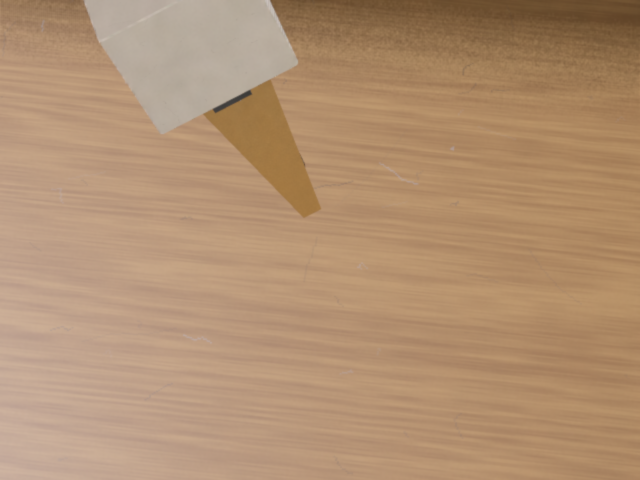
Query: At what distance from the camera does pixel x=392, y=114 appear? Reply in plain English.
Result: About 35.8 inches from the camera.
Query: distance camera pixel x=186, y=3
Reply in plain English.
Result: Maybe 21.6 inches.
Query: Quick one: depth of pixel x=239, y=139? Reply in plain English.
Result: About 24.7 inches from the camera.
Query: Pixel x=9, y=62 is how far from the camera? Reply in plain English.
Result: I'd say 36.5 inches.
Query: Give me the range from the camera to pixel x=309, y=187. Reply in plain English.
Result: About 26.2 inches from the camera.
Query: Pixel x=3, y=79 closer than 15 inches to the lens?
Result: Nope
